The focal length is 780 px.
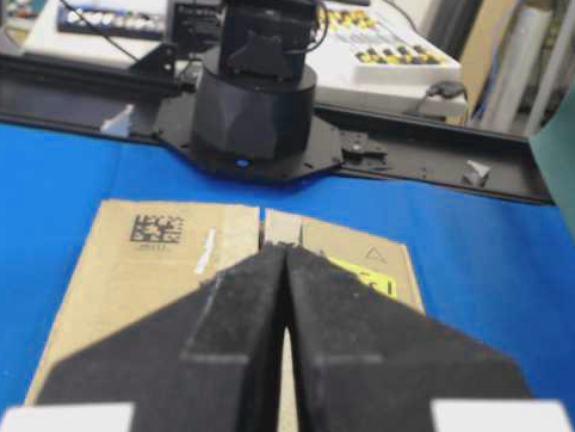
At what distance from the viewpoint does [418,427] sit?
0.081 metres

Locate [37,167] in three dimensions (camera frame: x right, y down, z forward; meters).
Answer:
(-0.237, -0.046, 0.737)

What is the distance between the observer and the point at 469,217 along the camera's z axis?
80.5 cm

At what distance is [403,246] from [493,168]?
1.455 ft

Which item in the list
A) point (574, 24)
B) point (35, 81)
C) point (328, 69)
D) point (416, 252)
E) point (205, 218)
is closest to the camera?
point (205, 218)

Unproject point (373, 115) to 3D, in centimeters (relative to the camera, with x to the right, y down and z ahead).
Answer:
(10.8, -12.6, 97.4)

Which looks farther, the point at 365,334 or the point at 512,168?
the point at 512,168

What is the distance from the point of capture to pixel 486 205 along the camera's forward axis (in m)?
0.836

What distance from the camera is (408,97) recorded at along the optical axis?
46.42 inches

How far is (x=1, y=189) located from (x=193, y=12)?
46.4 centimetres

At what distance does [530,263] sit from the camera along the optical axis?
748 mm

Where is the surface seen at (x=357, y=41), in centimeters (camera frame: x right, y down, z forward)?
(11.3, -28.3, 126.2)

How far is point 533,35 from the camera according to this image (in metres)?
2.783

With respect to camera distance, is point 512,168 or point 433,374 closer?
point 433,374

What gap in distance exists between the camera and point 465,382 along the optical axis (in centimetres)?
9.0

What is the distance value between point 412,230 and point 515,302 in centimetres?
12.6

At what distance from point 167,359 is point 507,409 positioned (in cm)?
4.2

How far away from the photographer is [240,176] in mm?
767

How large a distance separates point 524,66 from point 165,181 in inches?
93.00

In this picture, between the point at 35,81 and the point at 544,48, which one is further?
the point at 544,48

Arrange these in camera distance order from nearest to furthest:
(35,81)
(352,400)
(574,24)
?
(352,400)
(35,81)
(574,24)

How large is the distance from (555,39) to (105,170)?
2.609m

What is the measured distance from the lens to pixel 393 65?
1.194m
